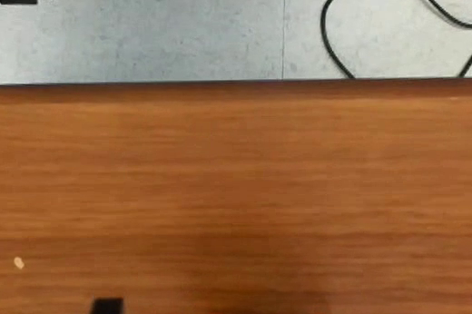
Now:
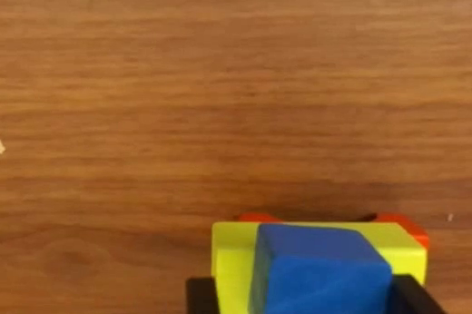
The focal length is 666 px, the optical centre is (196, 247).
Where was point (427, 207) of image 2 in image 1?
[352, 310]
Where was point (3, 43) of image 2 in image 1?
[25, 188]
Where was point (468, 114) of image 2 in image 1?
[382, 242]
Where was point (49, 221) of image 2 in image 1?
out of view
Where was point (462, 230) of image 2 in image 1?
out of view
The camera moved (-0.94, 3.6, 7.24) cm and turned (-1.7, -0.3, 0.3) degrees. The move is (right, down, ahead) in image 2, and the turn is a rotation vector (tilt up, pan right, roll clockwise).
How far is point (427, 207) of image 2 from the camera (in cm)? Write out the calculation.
Match in image 1: (352, 310)
Lens distortion: small
Corrected for the turn = (352, 310) rotated by (1.7, 0.3, -0.3) degrees = (356, 289)
Disparity in y = 289 − 207 = 82 px
Pixels from centre = 289 − 247 = 42 px
Depth = (focal length × move down − pixels from centre × move ahead) ÷ disparity = (666 × 3.6 − 42 × 7.24) ÷ 82 = (2397.6 − 304.08) ÷ 82 = 2093.52 ÷ 82 = 25.5 cm
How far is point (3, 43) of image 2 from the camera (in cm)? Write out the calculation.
Match in image 1: (25, 188)
Lens distortion: small
Corrected for the turn = (25, 188) rotated by (1.7, 0.3, -0.3) degrees = (28, 169)
Disparity in y = 169 − 43 = 126 px
Pixels from centre = 169 − 247 = -78 px
Depth = (focal length × move down − pixels from centre × move ahead) ÷ disparity = (666 × 3.6 − (-78) × 7.24) ÷ 126 = (2397.6 − (-564.72)) ÷ 126 = 2962.32 ÷ 126 = 23.5 cm
